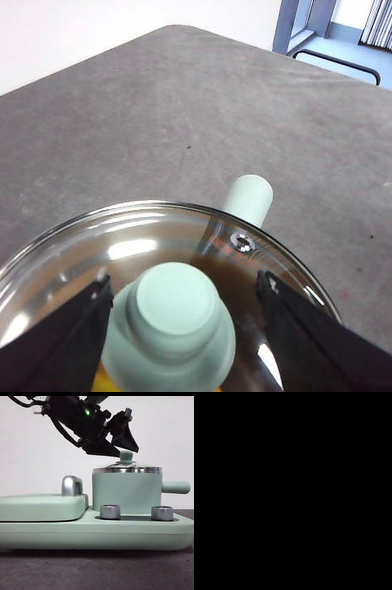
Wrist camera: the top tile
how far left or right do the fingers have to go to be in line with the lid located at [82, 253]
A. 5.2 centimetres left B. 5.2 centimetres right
A. 5.2 centimetres left
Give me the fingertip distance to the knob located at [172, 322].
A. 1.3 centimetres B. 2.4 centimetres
A. 1.3 centimetres
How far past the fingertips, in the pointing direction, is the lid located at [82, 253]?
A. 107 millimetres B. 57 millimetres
B. 57 millimetres
